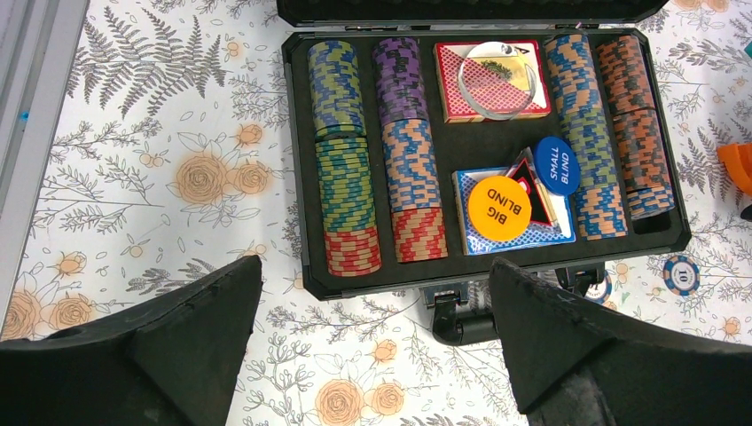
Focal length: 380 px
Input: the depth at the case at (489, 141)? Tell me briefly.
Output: 12.2 inches or so.
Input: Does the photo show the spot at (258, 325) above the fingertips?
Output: No.
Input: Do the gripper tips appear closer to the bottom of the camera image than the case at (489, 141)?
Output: Yes.
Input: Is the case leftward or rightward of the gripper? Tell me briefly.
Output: Right, that's it.
